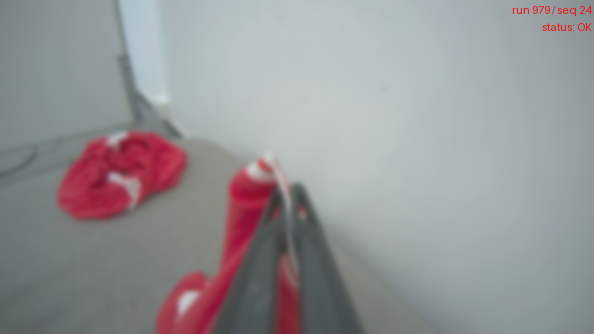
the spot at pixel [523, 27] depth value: 24.6 cm.
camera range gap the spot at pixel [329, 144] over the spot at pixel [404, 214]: 6.9 cm.
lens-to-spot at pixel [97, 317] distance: 25.3 cm.
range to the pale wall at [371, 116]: 41.2 cm.
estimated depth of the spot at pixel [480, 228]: 34.9 cm.
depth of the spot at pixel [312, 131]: 52.0 cm.
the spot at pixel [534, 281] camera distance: 31.7 cm.
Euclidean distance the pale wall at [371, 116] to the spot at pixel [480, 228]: 25.5 cm.
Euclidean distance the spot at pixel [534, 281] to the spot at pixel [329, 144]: 41.0 cm.
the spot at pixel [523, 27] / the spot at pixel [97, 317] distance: 60.5 cm.
